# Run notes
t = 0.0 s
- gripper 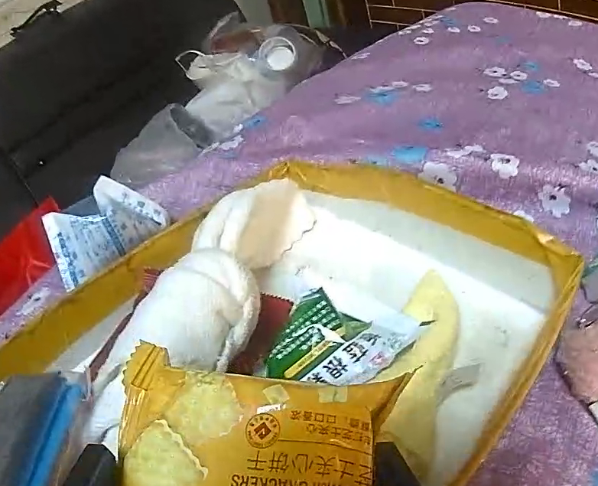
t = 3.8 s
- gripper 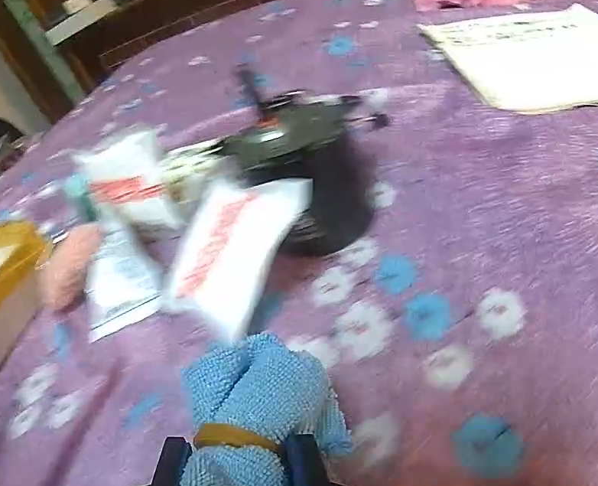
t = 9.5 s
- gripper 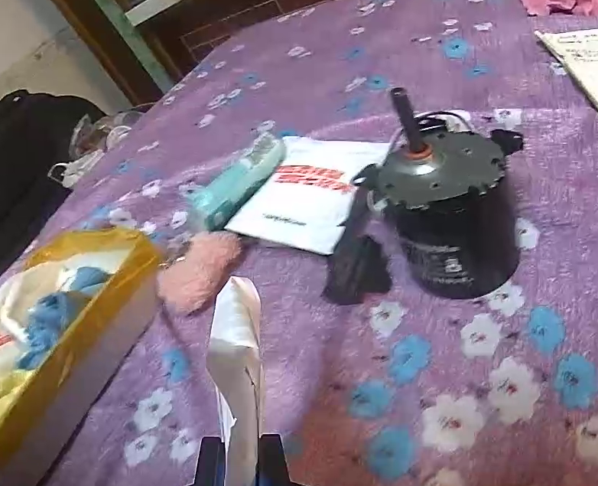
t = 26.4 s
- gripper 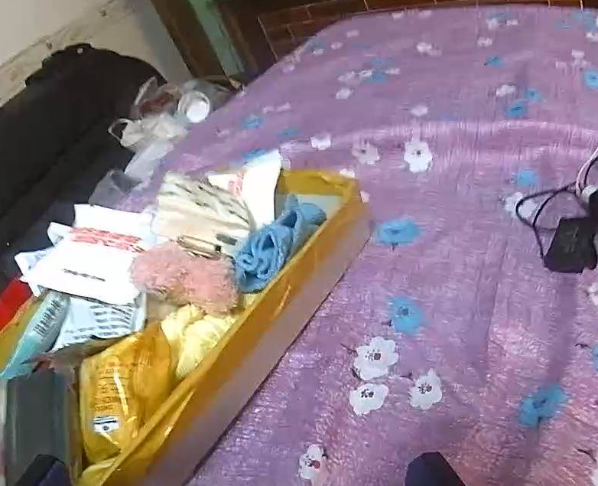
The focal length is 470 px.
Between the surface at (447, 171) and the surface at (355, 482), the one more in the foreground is the surface at (355, 482).
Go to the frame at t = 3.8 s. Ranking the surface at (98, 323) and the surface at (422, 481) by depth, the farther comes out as the surface at (98, 323).
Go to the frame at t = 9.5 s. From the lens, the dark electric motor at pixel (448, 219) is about 0.179m away.
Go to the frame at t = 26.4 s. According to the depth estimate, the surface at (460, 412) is 0.192m from the camera.
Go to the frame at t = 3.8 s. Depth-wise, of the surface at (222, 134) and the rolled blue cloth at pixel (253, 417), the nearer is the rolled blue cloth at pixel (253, 417).
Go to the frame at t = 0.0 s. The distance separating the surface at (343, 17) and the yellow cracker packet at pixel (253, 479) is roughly 1.524m.
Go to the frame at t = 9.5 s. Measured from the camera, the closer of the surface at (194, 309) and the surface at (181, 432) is the surface at (181, 432).
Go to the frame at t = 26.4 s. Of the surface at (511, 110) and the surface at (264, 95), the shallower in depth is the surface at (511, 110).
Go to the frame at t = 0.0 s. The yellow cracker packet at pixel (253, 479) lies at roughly 0.093m from the camera.
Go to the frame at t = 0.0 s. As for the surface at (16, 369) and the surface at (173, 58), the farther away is the surface at (173, 58).
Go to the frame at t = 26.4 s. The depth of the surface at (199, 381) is 0.200m.
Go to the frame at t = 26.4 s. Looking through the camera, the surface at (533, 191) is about 0.295m away.
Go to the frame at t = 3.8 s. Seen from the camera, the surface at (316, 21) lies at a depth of 0.531m.
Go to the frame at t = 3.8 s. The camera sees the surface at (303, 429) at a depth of 0.121m.
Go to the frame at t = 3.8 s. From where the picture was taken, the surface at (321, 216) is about 0.211m away.
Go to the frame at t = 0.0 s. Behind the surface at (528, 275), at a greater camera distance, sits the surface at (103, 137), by 0.827m.
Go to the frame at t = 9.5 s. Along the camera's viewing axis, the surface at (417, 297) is 0.215m out.
